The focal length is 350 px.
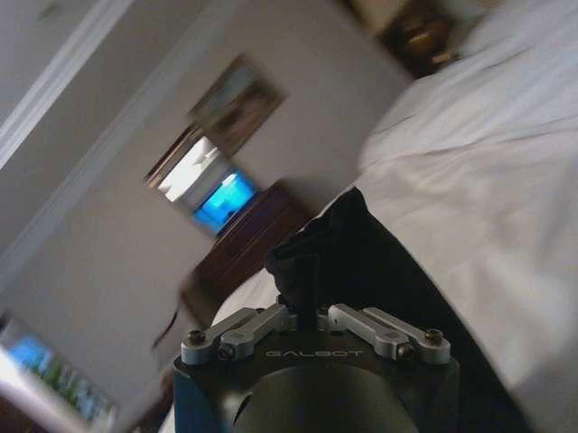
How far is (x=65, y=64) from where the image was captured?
2536 millimetres

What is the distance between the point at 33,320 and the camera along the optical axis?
397.5 cm

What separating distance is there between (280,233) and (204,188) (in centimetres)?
101.9

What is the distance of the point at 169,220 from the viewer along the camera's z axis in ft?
12.25

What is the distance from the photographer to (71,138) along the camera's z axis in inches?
124.19

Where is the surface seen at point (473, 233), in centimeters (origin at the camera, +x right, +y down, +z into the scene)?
(25.3, 1.8, 47.1)

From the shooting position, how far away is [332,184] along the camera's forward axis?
3.61 metres

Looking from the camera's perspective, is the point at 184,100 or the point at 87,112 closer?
the point at 87,112

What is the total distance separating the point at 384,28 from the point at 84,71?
7.151 ft

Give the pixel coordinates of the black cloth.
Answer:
(335, 244)

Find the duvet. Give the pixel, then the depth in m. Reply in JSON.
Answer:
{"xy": [488, 180], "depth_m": 0.533}

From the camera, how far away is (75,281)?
3.88 meters

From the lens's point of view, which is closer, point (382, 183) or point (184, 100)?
point (382, 183)

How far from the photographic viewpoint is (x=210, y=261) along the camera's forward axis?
10.697 feet

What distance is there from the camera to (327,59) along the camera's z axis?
342.7 cm

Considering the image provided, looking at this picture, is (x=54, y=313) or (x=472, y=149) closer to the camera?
(x=472, y=149)

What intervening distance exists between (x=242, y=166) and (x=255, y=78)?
877mm

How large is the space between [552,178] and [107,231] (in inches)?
158.84

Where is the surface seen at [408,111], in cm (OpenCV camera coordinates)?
(47.7, -41.6, 135.6)
